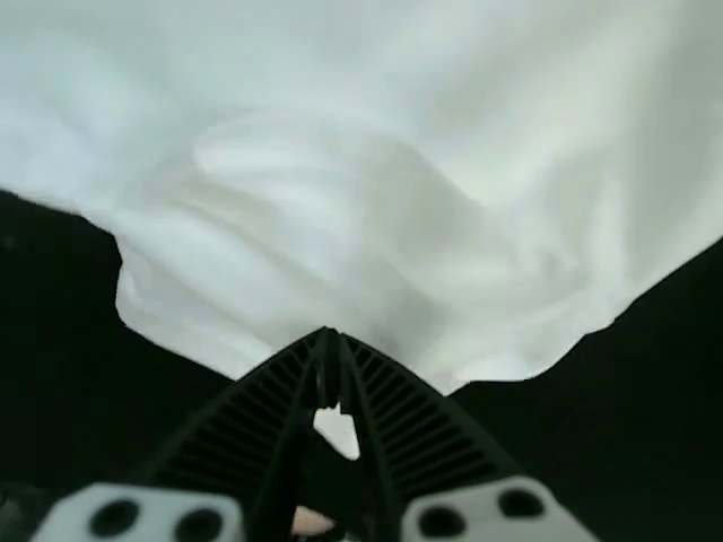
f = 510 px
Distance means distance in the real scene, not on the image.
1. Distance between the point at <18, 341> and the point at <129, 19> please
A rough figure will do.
0.14 meters
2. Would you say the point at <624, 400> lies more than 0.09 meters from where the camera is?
Yes
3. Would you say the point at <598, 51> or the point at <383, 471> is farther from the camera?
The point at <598, 51>
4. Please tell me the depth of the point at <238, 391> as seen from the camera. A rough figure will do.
0.10 meters
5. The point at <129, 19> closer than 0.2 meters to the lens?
Yes
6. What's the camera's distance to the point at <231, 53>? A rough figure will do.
0.12 meters
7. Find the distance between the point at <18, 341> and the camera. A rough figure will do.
0.19 meters
